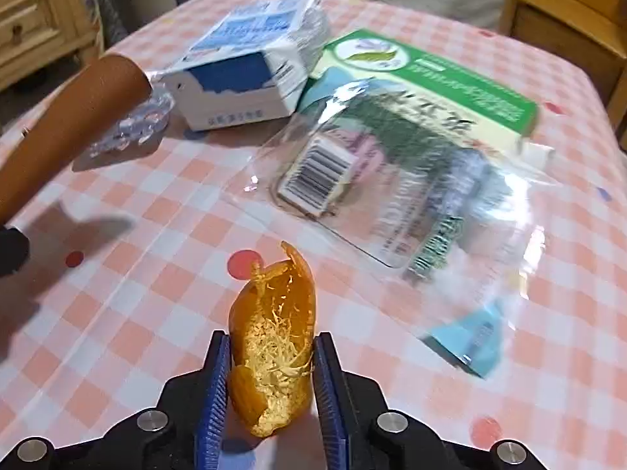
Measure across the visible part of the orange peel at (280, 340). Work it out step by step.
Actual span ≈ 2.3 cm
Edges: (231, 340), (312, 340)
Apparent span = 312 - 231 = 81 px
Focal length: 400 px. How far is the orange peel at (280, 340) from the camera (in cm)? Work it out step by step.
Distance from the camera = focal length × actual span / apparent span = 400 × 2.3 / 81 = 11.4 cm
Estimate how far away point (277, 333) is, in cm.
11.1
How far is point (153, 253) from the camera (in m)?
0.171
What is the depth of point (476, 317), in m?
0.142
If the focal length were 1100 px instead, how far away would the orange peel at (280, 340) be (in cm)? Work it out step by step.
Distance from the camera = focal length × actual span / apparent span = 1100 × 2.3 / 81 = 31.2 cm
